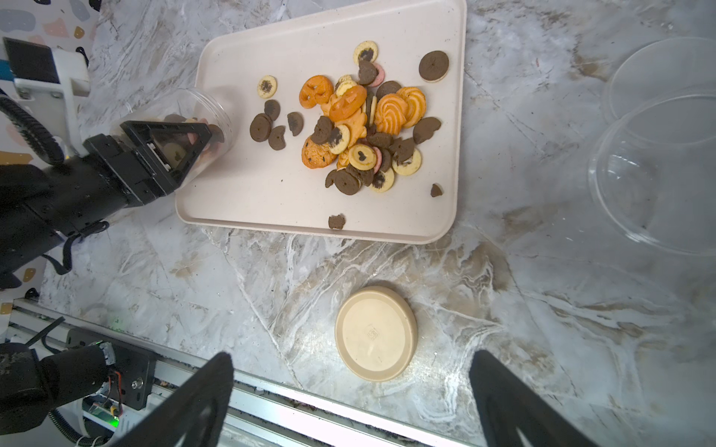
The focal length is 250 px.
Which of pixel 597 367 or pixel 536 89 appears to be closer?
pixel 597 367

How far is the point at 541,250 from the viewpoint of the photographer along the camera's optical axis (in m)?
0.225

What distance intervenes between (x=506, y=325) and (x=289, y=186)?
270 mm

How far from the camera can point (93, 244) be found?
0.438 meters

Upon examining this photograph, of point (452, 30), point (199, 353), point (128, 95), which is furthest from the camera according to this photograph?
point (128, 95)

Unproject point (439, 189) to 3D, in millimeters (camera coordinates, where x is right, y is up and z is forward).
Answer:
(89, 31, 257)

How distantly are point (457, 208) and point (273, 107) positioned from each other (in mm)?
265

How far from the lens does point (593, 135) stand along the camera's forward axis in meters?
0.224

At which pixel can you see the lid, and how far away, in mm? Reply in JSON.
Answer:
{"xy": [376, 333], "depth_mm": 247}

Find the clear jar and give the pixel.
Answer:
(209, 108)

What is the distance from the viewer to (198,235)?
0.361 meters

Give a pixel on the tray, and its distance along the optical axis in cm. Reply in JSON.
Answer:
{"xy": [310, 228], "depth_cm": 30.1}

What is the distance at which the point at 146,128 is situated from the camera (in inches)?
9.37

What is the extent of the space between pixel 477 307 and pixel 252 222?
0.907 feet

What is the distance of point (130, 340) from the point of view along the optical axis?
377mm

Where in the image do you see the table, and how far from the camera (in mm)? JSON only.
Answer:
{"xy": [271, 289], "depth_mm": 311}

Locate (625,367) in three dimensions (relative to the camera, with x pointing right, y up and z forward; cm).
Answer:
(21.5, -10.7, 19.7)

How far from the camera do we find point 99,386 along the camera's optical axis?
357 millimetres

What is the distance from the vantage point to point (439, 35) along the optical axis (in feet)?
0.914

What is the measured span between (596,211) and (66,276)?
773mm

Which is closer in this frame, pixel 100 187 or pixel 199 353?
pixel 100 187
